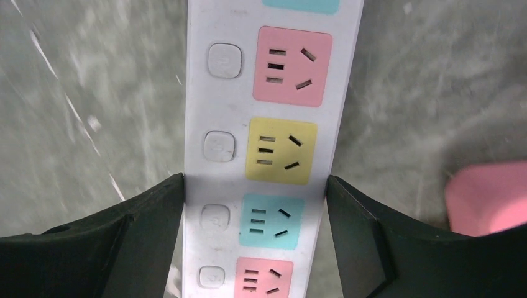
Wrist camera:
1. To crop this photo so the power strip at pixel 271,46 stays in but the pink adapter at pixel 485,190 is cut off, which side should I trim from, right or left?
(A) right
(B) left
A
2. If this image is rotated 90 degrees clockwise, would the pink adapter at pixel 485,190 end up below or above the gripper?
(A) below
(B) above
A
3. If the picture were mirrored top-to-bottom, would the power strip at pixel 271,46 then sit nearer the top edge than the pink adapter at pixel 485,190?
(A) yes
(B) no
B
